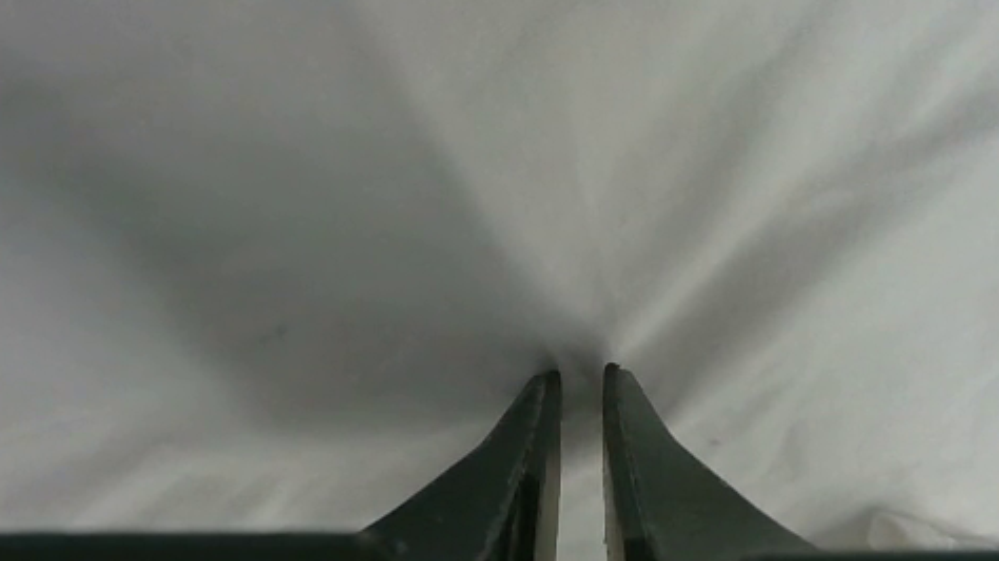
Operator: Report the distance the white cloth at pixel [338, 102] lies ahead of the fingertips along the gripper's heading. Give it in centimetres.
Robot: The white cloth: 0.6 cm.
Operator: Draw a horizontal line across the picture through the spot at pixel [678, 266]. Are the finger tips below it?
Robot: Yes.
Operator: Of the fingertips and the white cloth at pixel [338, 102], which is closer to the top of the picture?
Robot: The white cloth at pixel [338, 102] is closer to the top edge than the fingertips.
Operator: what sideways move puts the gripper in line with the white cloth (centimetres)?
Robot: Should be 3.1 cm to the left.
